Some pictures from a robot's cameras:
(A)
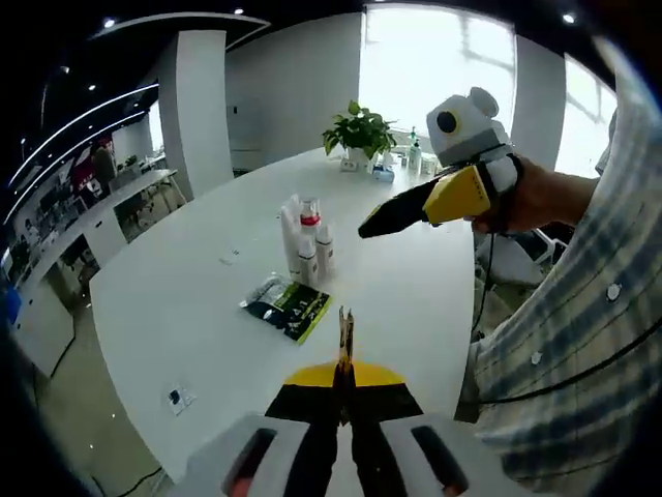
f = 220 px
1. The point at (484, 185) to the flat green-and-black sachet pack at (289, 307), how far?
37.2 centimeters
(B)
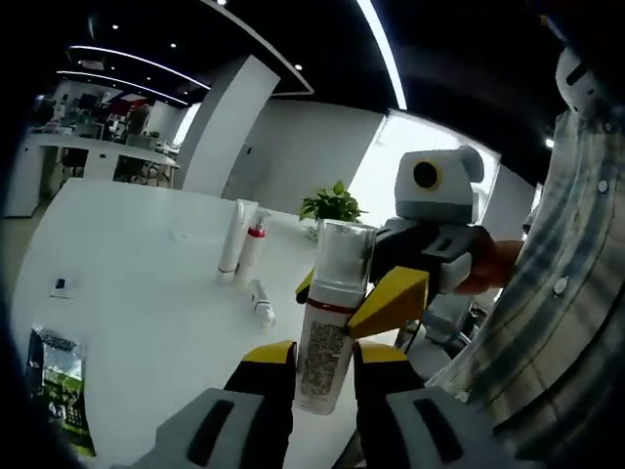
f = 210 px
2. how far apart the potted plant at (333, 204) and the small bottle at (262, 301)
87.2 centimeters
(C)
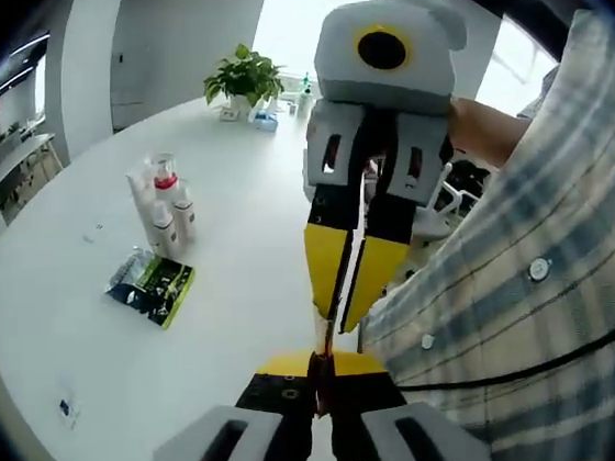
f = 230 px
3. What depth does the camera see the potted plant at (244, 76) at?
82.3 centimeters
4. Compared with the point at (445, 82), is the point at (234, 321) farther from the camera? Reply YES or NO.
YES
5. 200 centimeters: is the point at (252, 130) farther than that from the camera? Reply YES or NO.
NO
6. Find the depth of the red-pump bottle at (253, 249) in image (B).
42.5 centimeters
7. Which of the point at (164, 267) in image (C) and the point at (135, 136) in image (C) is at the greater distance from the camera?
The point at (135, 136) in image (C)
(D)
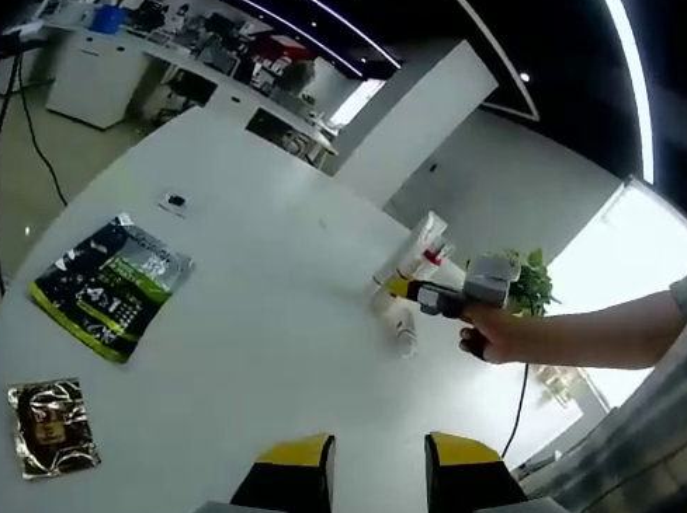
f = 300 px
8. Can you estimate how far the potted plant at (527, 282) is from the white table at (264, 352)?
112.5 centimeters
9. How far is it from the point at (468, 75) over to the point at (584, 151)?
145.9 centimeters
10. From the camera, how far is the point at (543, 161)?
255.4 centimeters
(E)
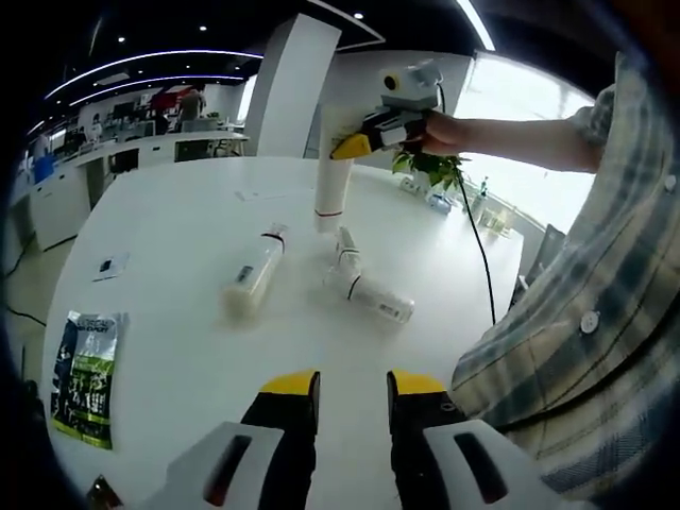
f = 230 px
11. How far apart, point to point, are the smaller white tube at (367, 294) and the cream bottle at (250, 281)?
13.9 centimeters
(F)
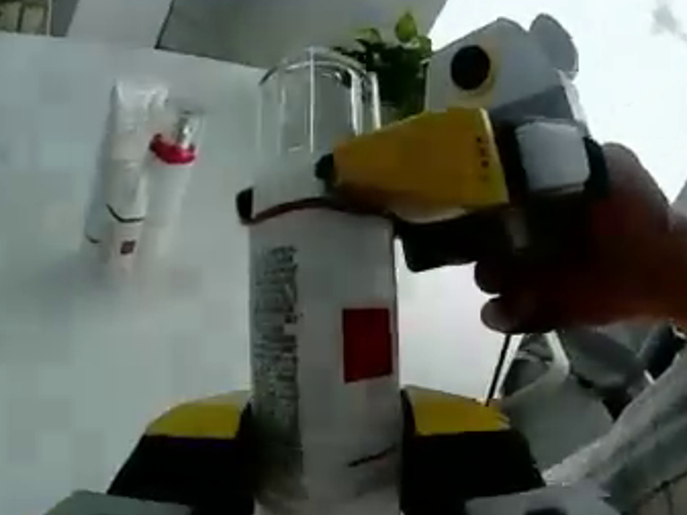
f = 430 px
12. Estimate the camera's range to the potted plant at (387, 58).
98.6 centimeters
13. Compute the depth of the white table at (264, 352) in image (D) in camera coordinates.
26.9 centimeters
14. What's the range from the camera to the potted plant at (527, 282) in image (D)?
103.8 centimeters
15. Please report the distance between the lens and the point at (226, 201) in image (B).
112.3 centimeters
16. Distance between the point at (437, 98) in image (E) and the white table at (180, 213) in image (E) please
50.1 centimeters
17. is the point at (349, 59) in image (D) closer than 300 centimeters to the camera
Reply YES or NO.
NO
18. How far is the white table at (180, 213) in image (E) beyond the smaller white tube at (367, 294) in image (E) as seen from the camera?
7.9 centimeters
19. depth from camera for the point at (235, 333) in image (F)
39.4 centimeters
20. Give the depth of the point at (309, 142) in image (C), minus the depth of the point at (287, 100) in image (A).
-209.3 centimeters
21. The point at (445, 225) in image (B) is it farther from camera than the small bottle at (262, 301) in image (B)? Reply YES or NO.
NO
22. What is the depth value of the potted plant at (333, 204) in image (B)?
114.8 centimeters
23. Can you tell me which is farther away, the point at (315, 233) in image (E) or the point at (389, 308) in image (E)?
The point at (315, 233) in image (E)
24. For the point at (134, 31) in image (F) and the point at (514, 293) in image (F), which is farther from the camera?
The point at (134, 31) in image (F)
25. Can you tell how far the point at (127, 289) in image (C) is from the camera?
29.6 centimeters
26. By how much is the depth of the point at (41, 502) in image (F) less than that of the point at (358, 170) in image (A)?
86.6 centimeters
